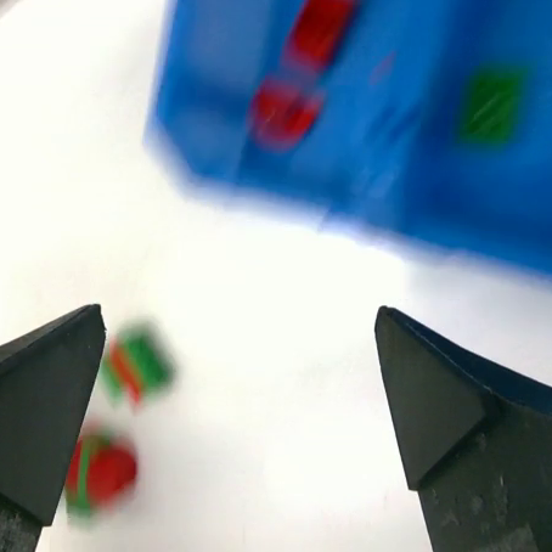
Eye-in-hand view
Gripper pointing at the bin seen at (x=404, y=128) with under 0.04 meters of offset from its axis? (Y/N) N
